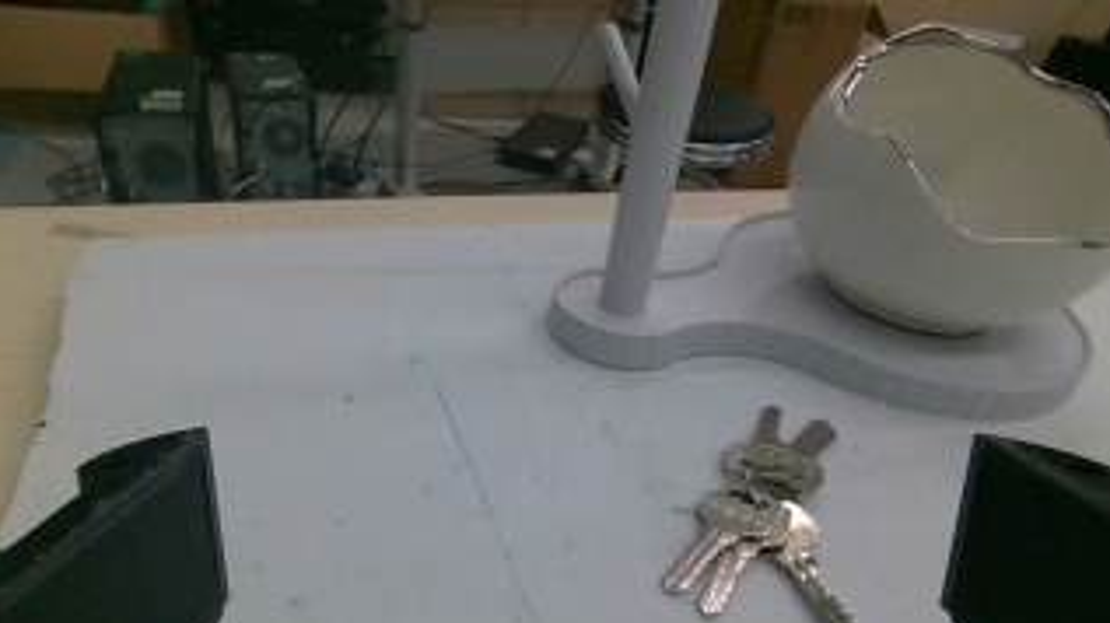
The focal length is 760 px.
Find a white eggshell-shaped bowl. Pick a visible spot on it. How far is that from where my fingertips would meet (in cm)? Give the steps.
Where the fingertips would meet: pixel (572, 470), depth: about 11.4 cm
White eggshell-shaped bowl: pixel (971, 173), depth: about 35.8 cm
Ahead = object depth - fingertip depth = 35.8 - 11.4 = 24.4 cm
Right of the fingertips: about 21.1 cm
Down from the fingertips: about -12.5 cm
Distance = sqrt(ahead^2 + right^2 + down^2) = sqrt(24.4^2 + 21.1^2 + (-12.5)^2) = 34.6 cm
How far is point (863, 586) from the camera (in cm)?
23.0
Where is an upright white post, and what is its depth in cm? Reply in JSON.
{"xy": [660, 159], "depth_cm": 27.6}
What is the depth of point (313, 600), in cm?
20.5
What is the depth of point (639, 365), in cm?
30.5
